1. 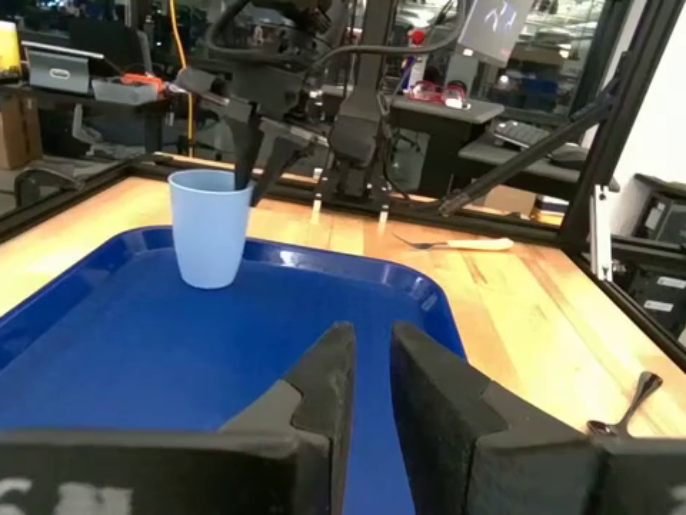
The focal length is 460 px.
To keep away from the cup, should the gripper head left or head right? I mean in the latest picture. Right.
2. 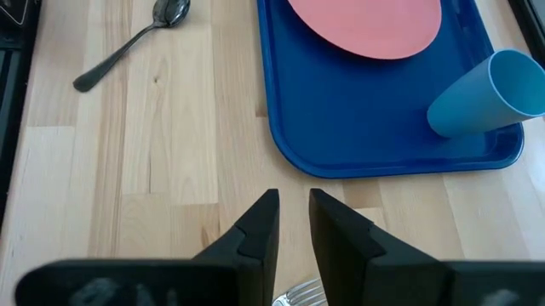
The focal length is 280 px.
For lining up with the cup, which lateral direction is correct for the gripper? Right.
